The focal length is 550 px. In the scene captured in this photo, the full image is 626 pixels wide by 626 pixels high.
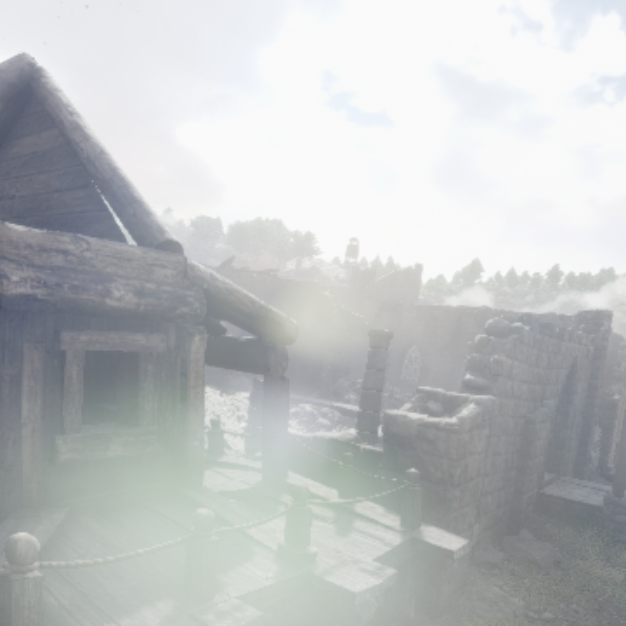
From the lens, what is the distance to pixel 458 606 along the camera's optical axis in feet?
30.2

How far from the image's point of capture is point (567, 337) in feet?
51.7

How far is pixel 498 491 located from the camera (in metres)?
12.2

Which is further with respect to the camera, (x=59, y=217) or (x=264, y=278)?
(x=264, y=278)

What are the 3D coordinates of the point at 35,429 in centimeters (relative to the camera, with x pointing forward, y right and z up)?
(555, -287, -122)

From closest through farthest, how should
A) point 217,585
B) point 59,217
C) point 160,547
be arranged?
1. point 160,547
2. point 217,585
3. point 59,217

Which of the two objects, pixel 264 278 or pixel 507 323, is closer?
pixel 507 323

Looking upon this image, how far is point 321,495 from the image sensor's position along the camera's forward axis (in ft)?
26.8

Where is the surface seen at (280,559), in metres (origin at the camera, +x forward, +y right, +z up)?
(5.61, -0.35, -2.62)

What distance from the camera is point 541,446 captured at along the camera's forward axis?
14073 millimetres

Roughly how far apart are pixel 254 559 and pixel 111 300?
319 cm

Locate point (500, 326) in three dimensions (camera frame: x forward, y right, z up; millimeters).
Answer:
(12285, 4079, -376)

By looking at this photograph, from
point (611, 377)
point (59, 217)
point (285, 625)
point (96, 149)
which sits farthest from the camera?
point (611, 377)

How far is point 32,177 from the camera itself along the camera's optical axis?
9.41 meters

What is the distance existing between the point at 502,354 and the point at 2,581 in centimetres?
1032

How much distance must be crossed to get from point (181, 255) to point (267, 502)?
12.4 ft

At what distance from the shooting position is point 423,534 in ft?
23.6

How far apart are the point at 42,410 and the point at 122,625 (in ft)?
8.50

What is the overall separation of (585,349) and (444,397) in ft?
36.4

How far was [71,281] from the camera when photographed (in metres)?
5.79

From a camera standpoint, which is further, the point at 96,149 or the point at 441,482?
the point at 441,482

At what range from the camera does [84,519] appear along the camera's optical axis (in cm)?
576

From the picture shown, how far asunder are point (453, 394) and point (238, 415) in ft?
36.5
